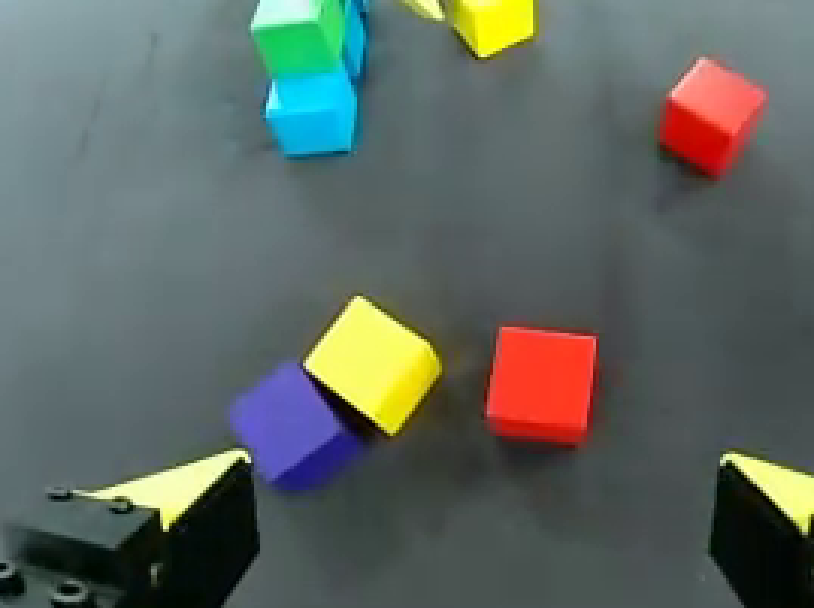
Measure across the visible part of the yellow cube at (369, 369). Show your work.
Real size ≈ 3.1 cm
Opposite edges: (345, 403), (402, 325)
Size in pixels = sqrt((402 - 345)^2 + (403 - 325)^2) = 97 px
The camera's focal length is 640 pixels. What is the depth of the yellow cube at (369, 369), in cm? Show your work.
Depth = focal length * real size / size in pixels = 640 * 3.1 / 97 = 20.5 cm
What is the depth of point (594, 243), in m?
0.241
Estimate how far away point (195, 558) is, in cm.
7.6
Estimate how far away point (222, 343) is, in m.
0.236
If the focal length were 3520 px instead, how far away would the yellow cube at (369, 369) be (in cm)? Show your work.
Depth = focal length * real size / size in pixels = 3520 * 3.1 / 97 = 112.5 cm
